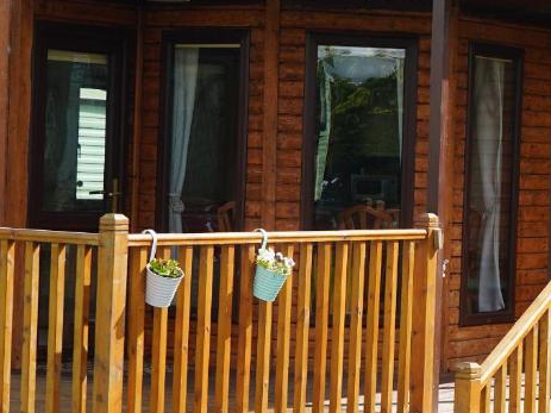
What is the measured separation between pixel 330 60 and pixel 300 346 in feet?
10.1

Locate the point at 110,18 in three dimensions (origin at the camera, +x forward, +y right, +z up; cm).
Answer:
(1001, -105, 120)

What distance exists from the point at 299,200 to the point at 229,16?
1.25 m

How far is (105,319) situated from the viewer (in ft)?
19.6

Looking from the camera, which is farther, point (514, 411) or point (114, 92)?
point (114, 92)

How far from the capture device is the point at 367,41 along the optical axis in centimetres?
953

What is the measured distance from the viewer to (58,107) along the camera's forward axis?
32.2 ft

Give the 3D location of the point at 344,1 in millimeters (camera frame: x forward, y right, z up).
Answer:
(9487, 419, 1244)

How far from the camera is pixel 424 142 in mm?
9479

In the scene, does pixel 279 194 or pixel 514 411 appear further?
pixel 279 194

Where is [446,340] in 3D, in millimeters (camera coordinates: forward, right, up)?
(9509, 1045, -820)

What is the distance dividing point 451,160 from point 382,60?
75 centimetres

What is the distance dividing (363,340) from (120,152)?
2.26 meters

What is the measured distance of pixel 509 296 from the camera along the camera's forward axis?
10194 millimetres

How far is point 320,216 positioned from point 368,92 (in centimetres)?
81

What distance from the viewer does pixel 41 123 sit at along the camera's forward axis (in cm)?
970

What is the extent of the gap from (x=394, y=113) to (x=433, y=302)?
2363mm

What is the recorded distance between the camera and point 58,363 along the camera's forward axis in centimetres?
622

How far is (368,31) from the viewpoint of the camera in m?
9.51

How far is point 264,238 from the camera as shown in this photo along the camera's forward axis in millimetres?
6632

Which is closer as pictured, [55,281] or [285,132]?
[55,281]
